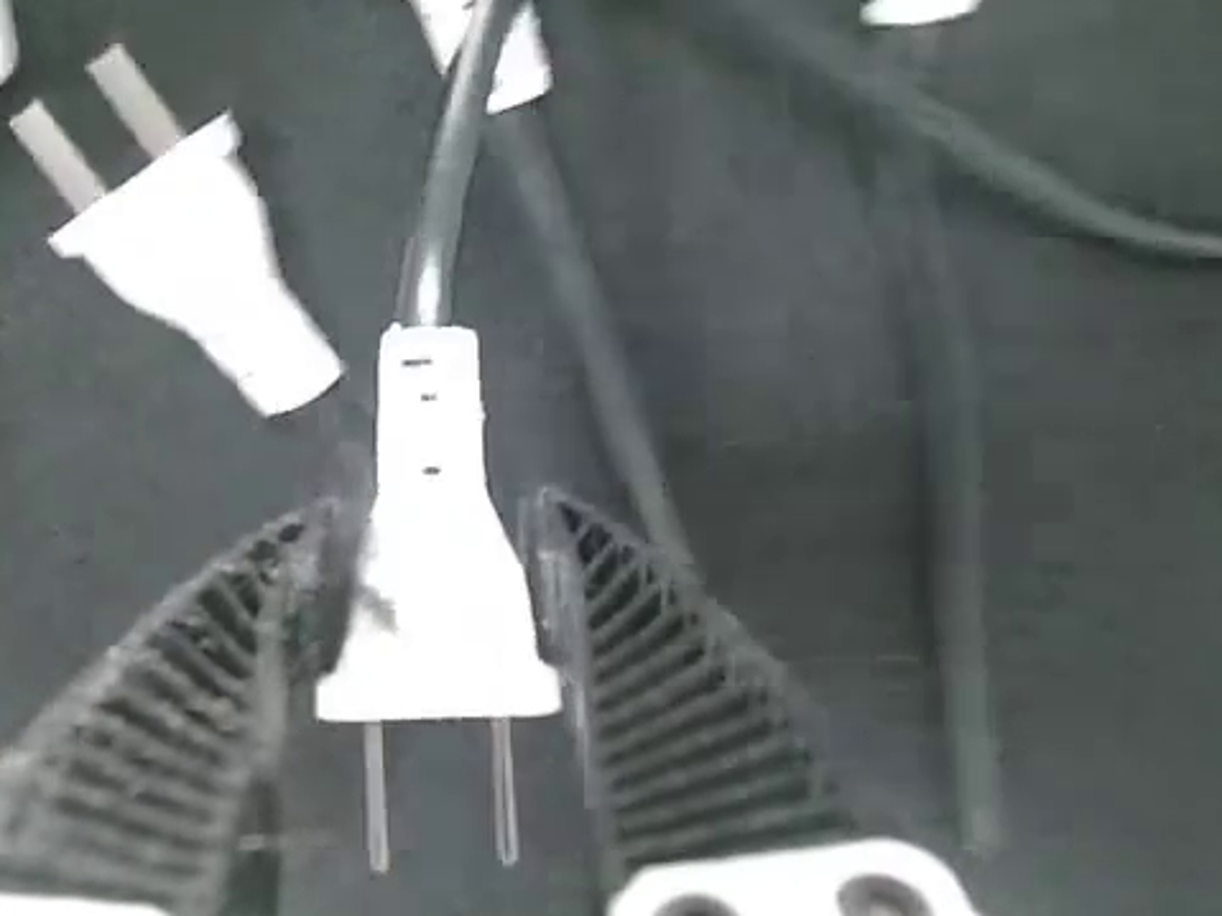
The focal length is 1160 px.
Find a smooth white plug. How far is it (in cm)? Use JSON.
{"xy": [447, 649], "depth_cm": 11.4}
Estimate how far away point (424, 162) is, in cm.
16.6
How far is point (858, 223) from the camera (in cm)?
17.1
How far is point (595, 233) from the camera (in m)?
0.170
